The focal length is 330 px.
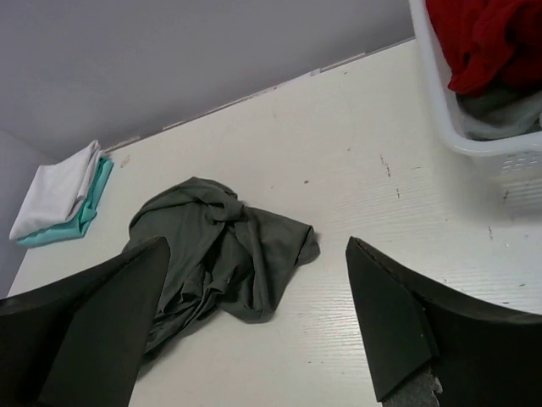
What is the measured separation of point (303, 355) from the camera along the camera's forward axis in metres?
0.358

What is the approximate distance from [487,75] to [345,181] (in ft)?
0.625

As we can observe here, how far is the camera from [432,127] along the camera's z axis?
1.358 feet

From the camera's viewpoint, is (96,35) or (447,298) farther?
(96,35)

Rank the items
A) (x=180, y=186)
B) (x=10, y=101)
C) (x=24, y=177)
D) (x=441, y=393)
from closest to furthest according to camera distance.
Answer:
1. (x=441, y=393)
2. (x=180, y=186)
3. (x=10, y=101)
4. (x=24, y=177)

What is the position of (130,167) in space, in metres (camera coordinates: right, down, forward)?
(-0.307, -0.090, 0.722)

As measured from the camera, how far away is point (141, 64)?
0.620 metres

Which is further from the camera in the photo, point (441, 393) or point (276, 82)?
point (276, 82)

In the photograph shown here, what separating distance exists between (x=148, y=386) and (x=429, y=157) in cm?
46.4

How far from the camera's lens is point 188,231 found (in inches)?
18.78

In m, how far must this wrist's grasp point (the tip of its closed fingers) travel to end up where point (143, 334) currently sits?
0.058

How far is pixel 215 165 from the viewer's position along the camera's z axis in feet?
1.910

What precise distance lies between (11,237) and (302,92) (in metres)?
0.715

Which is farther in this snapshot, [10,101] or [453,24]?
[10,101]

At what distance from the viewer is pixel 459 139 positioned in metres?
0.278

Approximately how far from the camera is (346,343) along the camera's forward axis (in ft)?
1.125

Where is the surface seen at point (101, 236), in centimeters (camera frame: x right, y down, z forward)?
(-33.6, 5.4, 65.2)

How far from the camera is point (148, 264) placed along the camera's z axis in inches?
4.94

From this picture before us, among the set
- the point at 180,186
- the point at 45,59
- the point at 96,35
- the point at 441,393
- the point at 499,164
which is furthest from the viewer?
the point at 45,59

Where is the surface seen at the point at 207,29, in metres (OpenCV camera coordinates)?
(-0.107, -0.299, 0.548)

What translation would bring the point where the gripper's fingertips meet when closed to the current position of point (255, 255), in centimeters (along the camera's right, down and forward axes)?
(-1.4, 4.3, 27.6)

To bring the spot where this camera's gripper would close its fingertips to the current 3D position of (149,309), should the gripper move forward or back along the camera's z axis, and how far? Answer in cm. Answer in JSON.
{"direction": "back", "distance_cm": 2.4}

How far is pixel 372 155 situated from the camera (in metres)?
0.437

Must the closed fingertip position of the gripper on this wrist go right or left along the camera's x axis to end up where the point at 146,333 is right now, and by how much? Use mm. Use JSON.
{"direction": "left", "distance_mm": 41}

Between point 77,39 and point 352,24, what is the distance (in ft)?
1.568

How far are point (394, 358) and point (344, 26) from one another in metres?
0.553

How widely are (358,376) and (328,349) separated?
40 millimetres
